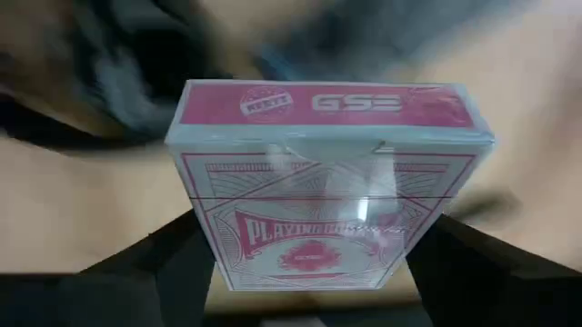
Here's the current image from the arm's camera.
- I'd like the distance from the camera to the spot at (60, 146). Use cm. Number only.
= 16.1
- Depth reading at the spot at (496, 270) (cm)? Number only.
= 6.1
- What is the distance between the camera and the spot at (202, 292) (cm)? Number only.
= 8.5
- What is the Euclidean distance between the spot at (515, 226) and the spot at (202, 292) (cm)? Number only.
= 27.1
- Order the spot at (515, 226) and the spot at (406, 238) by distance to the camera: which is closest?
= spot at (406, 238)
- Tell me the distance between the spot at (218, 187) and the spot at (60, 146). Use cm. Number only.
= 14.6
